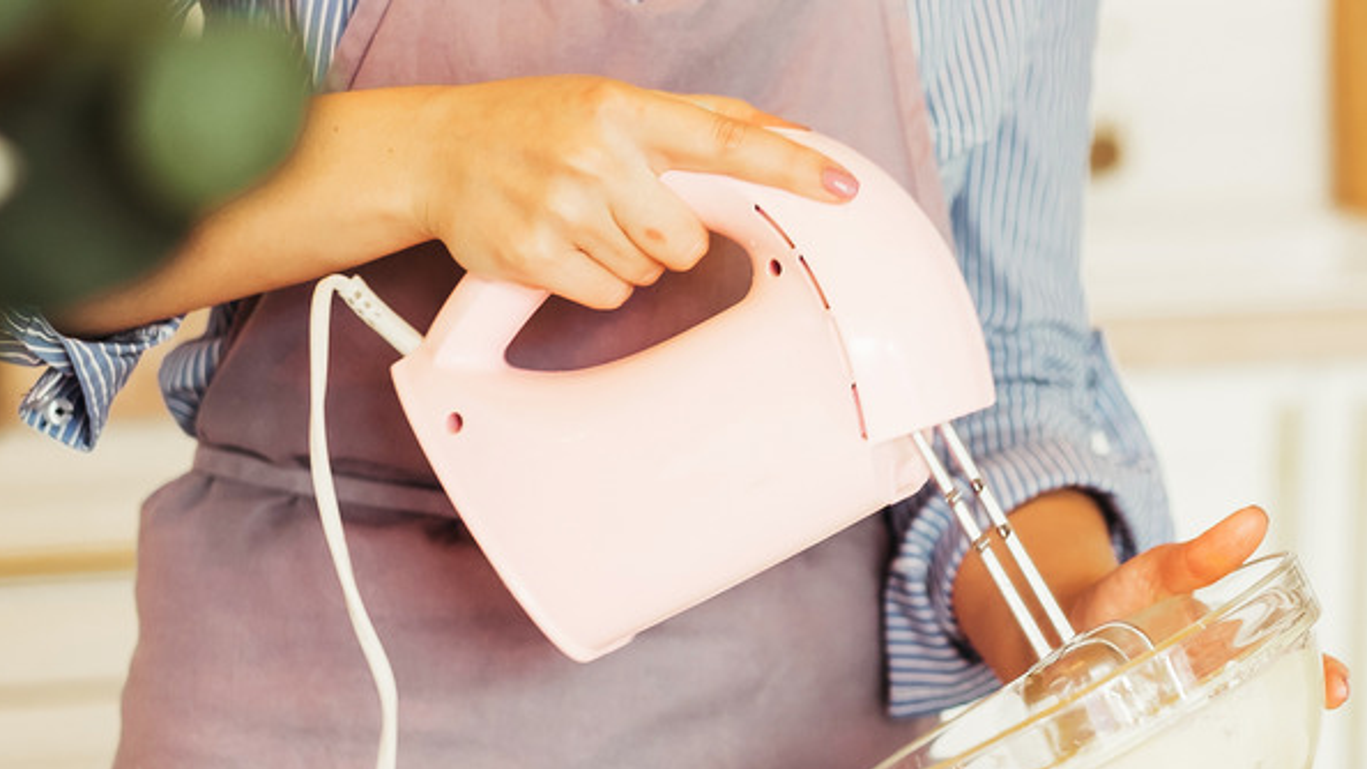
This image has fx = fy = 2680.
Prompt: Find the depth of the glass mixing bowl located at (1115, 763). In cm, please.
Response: 85.9 centimeters.

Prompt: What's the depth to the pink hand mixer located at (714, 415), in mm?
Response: 936 millimeters.

